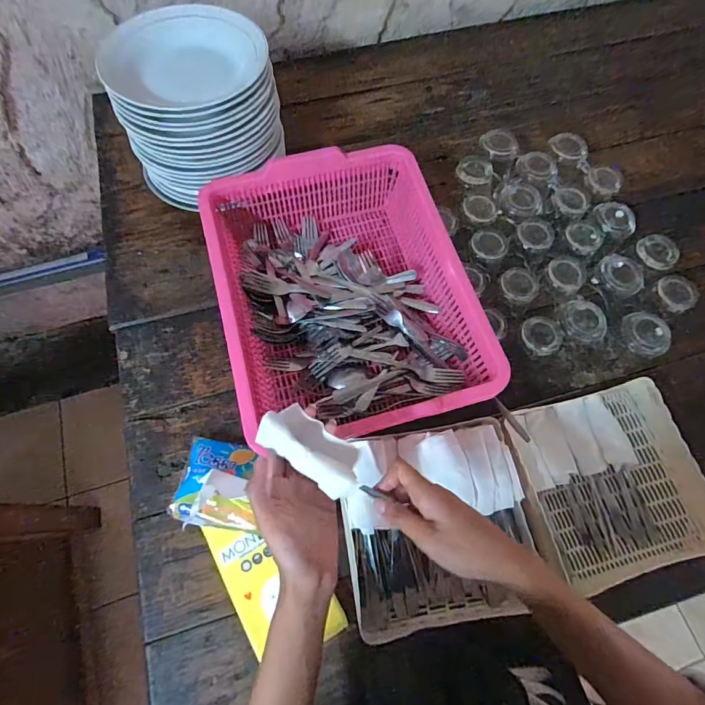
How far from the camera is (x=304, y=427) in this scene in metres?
0.367

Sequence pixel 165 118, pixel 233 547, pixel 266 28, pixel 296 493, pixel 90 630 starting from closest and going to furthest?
pixel 296 493
pixel 233 547
pixel 165 118
pixel 266 28
pixel 90 630

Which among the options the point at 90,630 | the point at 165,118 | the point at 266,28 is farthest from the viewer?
the point at 90,630

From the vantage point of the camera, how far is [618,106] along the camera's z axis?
764 millimetres

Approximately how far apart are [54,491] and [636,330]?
4.732ft

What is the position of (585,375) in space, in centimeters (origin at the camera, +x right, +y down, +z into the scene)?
(34.2, 3.4, 62.7)

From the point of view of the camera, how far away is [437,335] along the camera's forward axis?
59.1cm

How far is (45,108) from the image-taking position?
849mm

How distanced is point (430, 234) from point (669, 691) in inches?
19.08

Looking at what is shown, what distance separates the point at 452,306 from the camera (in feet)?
1.842

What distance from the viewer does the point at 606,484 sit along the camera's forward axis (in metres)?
0.553

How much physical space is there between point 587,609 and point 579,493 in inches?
10.15

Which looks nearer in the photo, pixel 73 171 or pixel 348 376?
pixel 348 376

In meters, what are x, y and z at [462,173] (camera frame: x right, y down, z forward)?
(0.170, -0.278, 0.650)

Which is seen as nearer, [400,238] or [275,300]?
[275,300]

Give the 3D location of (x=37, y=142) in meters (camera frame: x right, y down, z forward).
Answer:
(-0.694, -0.463, 0.909)

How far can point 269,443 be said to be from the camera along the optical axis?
35.1 cm

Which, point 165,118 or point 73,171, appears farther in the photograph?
point 73,171

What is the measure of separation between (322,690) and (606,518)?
392mm

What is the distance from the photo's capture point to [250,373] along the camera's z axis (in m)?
0.495

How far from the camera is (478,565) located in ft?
1.060

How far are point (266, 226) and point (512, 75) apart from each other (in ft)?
1.983

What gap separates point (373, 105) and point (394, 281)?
449 millimetres
